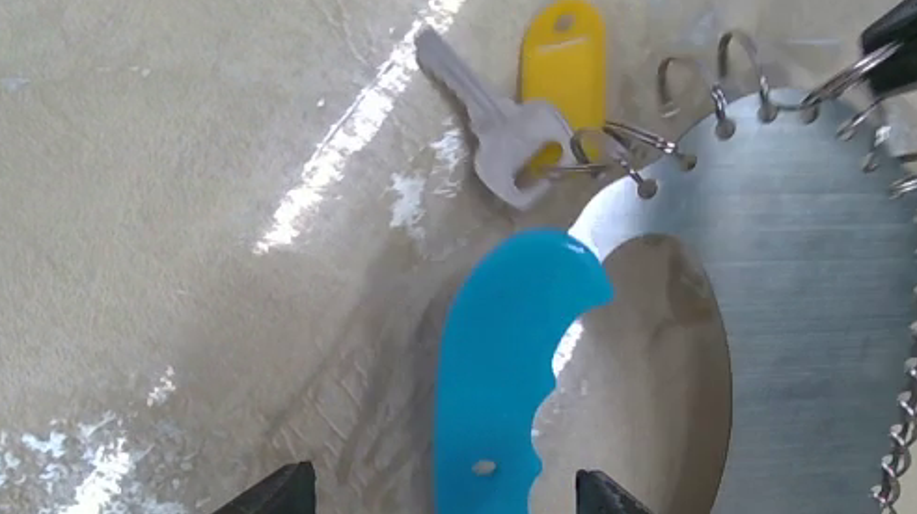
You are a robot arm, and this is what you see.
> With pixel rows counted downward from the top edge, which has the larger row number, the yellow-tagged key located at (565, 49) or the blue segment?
the blue segment
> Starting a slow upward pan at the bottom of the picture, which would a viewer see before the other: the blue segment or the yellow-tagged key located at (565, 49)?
the blue segment
